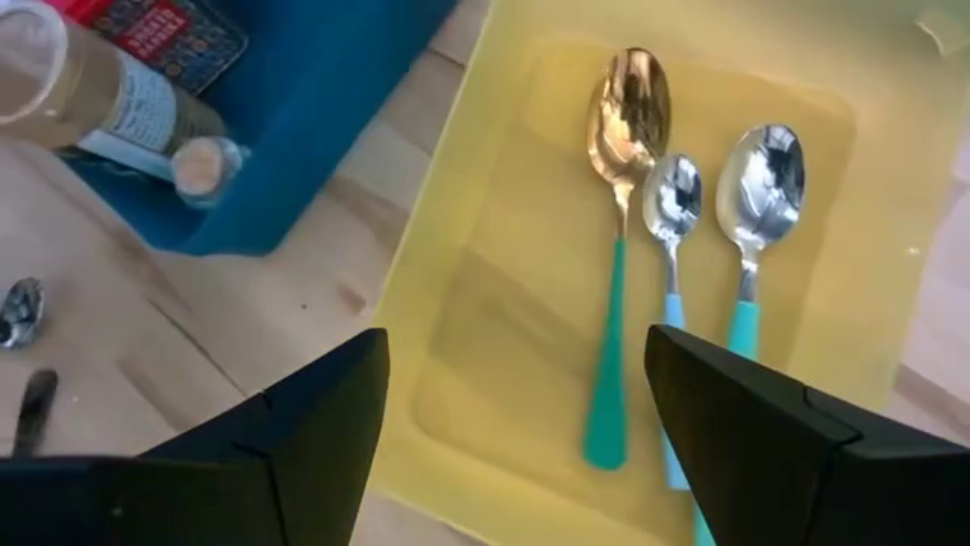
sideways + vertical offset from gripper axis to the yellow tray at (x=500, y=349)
You'd move 0.1 cm to the left and 7.4 cm down.
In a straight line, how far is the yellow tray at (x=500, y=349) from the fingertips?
About 15.2 cm from the yellow tray at (x=500, y=349).
